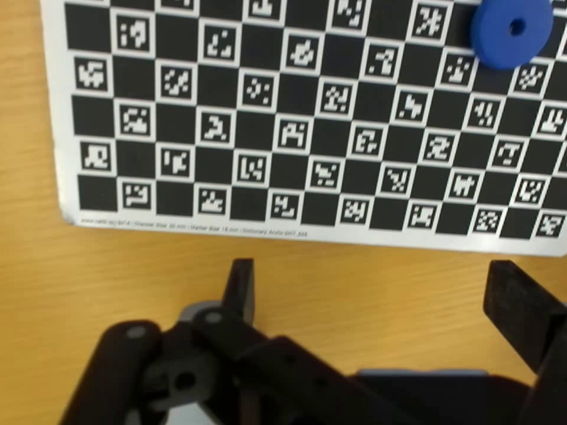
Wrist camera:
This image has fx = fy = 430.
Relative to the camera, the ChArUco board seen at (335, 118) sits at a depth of 22.5 centimeters.
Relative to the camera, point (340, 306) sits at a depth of 27.3 centimeters.
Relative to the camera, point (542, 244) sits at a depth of 26.1 centimeters.
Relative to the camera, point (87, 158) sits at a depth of 22.5 centimeters.
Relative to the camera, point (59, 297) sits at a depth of 25.9 centimeters.
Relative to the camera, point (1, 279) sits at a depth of 25.3 centimeters.
